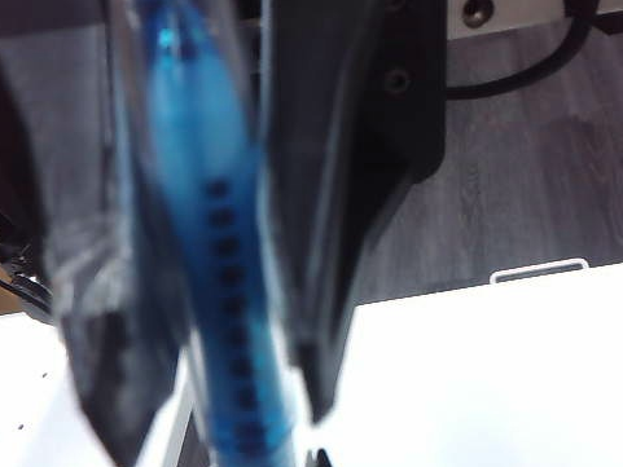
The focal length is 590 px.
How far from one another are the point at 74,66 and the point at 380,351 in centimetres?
48.7

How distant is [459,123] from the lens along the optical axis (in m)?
1.92

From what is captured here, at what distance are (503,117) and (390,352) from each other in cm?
150.7

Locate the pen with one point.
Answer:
(211,247)

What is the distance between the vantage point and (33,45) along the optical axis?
0.09m

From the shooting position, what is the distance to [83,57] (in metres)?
0.08

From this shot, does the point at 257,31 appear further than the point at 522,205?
No

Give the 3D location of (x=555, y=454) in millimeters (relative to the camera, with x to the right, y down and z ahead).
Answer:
(177, 161, 424)

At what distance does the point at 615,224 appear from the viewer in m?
1.42

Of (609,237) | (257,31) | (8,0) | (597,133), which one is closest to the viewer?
(8,0)

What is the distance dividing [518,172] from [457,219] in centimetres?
23.1

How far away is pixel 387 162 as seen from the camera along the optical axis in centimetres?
12.0

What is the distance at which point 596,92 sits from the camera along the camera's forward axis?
177.7cm

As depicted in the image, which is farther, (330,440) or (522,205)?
(522,205)

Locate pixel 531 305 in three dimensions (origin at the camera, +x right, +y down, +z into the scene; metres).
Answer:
(0.194, 0.064, 0.513)

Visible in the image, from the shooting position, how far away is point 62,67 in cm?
8.5

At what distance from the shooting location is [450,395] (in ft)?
1.60

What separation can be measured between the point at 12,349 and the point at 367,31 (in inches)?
29.04
